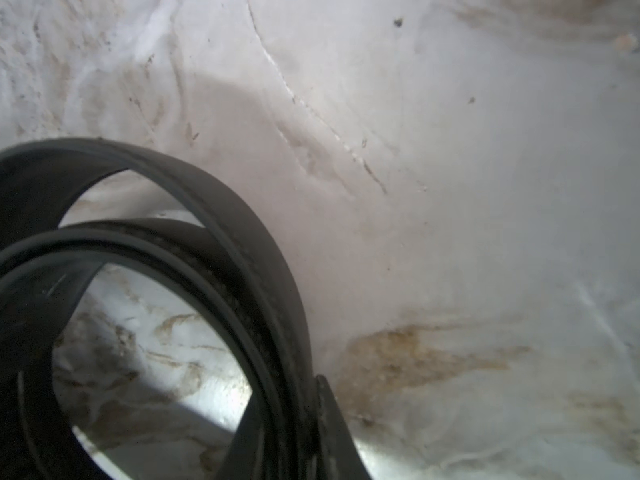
[request] Need to align with the coiled wide strap belt: what's my horizontal and vertical correction? Measure in centimetres.
[reply] left by 9.4, then up by 3.9
[request] how far do I still have to push forward to be even with the coiled wide strap belt
Measure in centimetres.
[reply] 1.1
